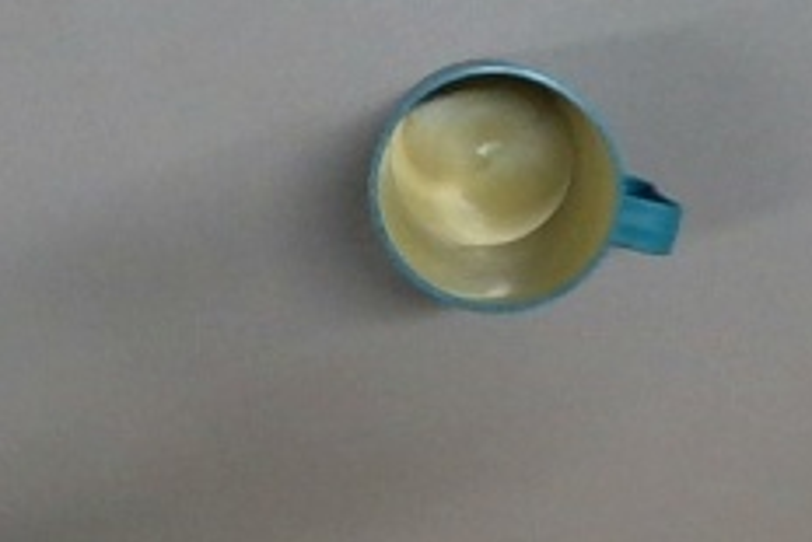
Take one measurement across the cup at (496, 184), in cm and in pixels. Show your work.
Real size ≈ 9.4 cm
Edge pixels: (379, 234), (611, 137)
Size in the image = √((611 − 379)² + (234 − 137)²) = 251 px
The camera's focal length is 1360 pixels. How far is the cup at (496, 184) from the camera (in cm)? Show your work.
Distance from the camera = focal length × real size ÷ size in the image = 1360 × 9.4 ÷ 251 = 50.9 cm
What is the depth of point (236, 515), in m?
0.566
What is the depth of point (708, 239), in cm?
54.5
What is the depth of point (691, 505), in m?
0.569
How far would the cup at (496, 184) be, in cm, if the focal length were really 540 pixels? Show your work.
Distance from the camera = focal length × real size ÷ size in the image = 540 × 9.4 ÷ 251 = 20.2 cm
